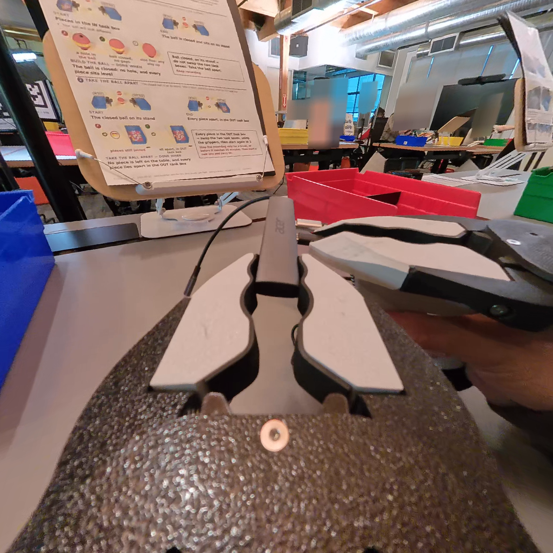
depth from camera for the surface at (248, 245)
[1] 42.9 centimeters [2] 20.6 centimeters

1

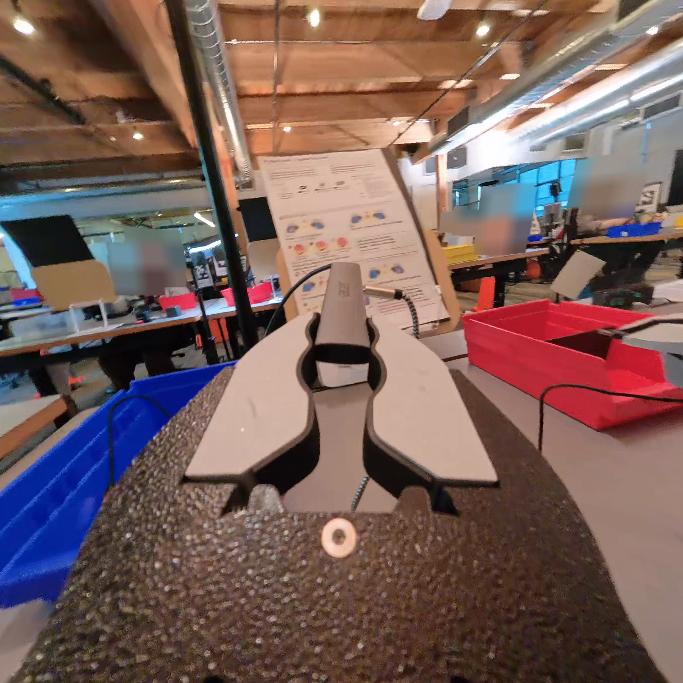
depth from camera for the surface at (655, 527)
[1] 49.2 centimeters [2] 24.7 centimeters

2

